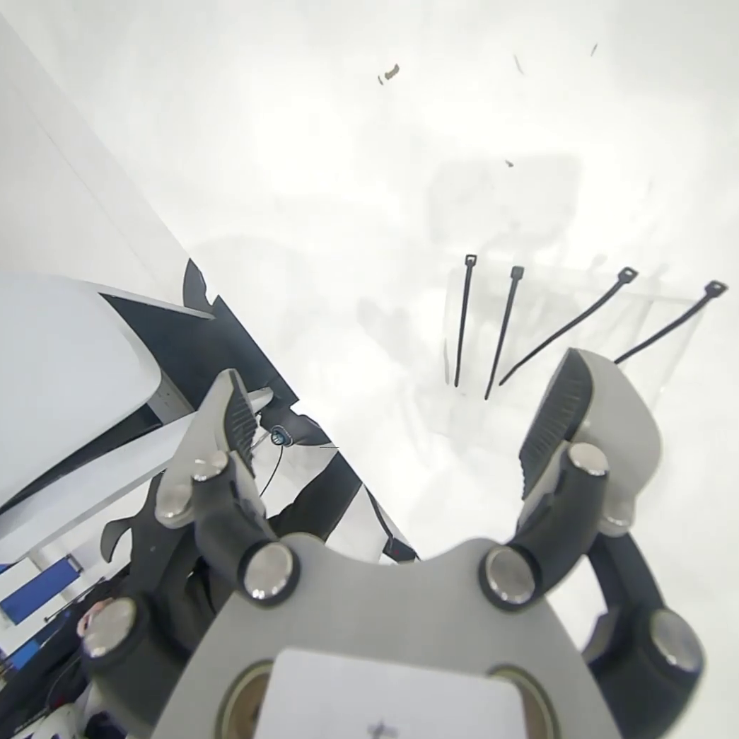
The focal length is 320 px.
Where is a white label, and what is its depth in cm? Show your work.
Location: (322, 699)
Endpoints: (265, 697), (520, 697)
Apparent size = 520 - 265 = 255 px
Physical size ≈ 3.4 cm
Depth = focal length * physical size / apparent size = 320 * 3.4 / 255 = 4.3 cm
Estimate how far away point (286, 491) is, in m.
1.548
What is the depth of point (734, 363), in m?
0.144
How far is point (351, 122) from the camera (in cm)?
17.4
